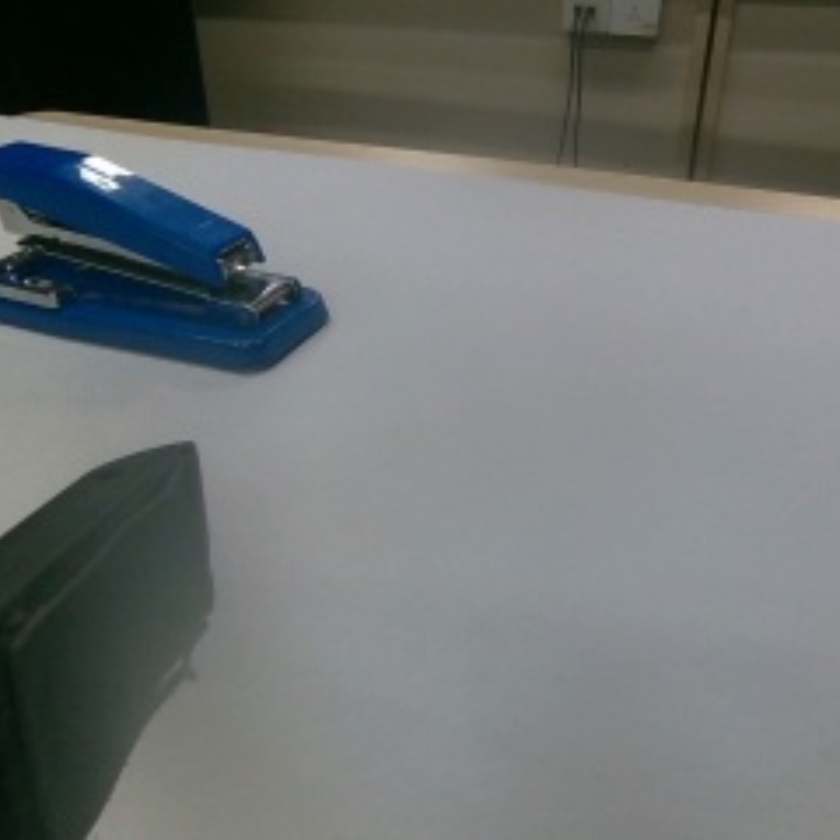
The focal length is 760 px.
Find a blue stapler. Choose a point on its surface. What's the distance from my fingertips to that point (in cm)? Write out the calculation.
Where the fingertips would meet: at (555, 463), depth ≈ 11.2 cm
Blue stapler: at (127, 274), depth ≈ 27.1 cm
Forward = object depth - fingertip depth = 27.1 - 11.2 = 15.9 cm
Right of the fingertips ≈ -14.0 cm
Down from the fingertips ≈ -5.8 cm
Distance = sqrt(forward^2 + right^2 + down^2) = sqrt(15.9^2 + (-14.0)^2 + (-5.8)^2) = 22.0 cm
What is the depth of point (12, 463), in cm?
21.7
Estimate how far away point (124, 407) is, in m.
0.241
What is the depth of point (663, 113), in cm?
140.7
